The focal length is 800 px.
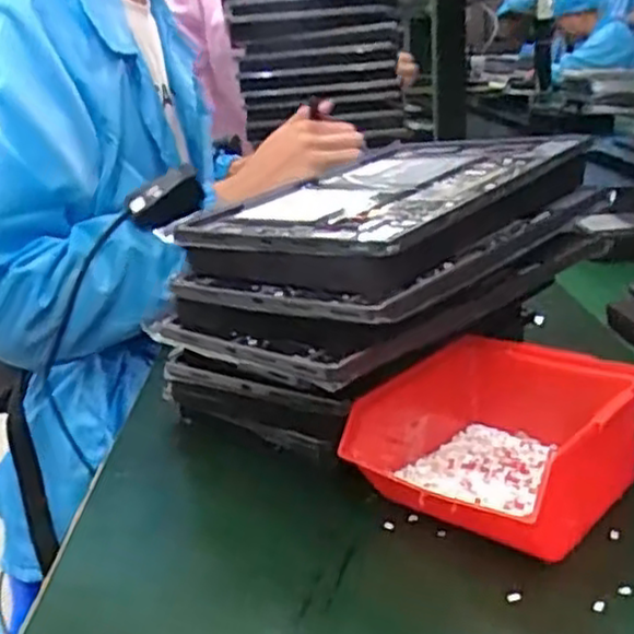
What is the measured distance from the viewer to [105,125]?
767 mm

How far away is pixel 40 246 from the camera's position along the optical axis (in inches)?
28.19

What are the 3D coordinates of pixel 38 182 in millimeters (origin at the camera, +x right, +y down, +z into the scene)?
(-243, -118, 698)

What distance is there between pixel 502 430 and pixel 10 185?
46.1cm

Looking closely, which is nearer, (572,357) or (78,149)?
(572,357)

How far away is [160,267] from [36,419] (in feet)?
0.743

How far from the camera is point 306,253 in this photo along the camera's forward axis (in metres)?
0.423

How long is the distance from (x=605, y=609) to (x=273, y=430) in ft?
0.711

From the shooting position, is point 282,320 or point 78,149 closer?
point 282,320

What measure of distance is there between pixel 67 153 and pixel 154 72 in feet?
0.687

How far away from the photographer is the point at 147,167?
2.742ft

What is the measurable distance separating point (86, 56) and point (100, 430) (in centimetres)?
36.9

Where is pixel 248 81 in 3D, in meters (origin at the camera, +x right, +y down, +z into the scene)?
(-0.107, -0.370, 1.248)

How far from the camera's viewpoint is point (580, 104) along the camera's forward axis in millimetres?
2671

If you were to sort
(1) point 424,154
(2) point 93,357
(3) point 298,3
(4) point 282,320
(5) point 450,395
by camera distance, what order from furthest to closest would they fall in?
(3) point 298,3 → (2) point 93,357 → (1) point 424,154 → (5) point 450,395 → (4) point 282,320

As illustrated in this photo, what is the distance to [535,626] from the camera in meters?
0.356

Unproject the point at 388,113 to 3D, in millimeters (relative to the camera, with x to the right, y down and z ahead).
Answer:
(110, -312, 1214)

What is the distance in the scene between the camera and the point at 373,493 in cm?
46.3

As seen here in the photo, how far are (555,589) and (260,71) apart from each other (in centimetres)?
102.6

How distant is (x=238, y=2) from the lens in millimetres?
1266

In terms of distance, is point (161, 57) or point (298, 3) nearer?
point (161, 57)

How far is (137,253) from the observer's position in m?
0.735

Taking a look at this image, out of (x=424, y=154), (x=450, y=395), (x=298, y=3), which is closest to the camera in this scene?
(x=450, y=395)
